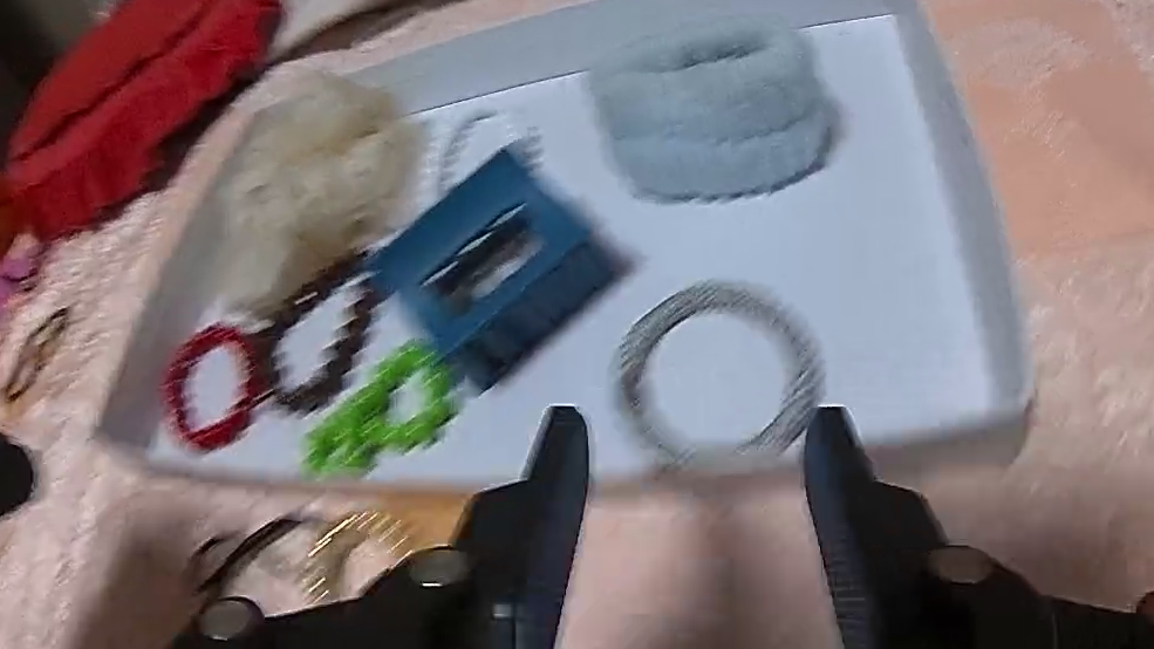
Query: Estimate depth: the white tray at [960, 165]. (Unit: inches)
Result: Close to 8.2 in.
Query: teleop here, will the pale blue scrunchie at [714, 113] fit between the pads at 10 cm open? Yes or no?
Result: Yes
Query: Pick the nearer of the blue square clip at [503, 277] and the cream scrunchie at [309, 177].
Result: That would be the blue square clip.
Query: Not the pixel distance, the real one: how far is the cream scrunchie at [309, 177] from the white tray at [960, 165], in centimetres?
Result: I'd say 24.8 cm.
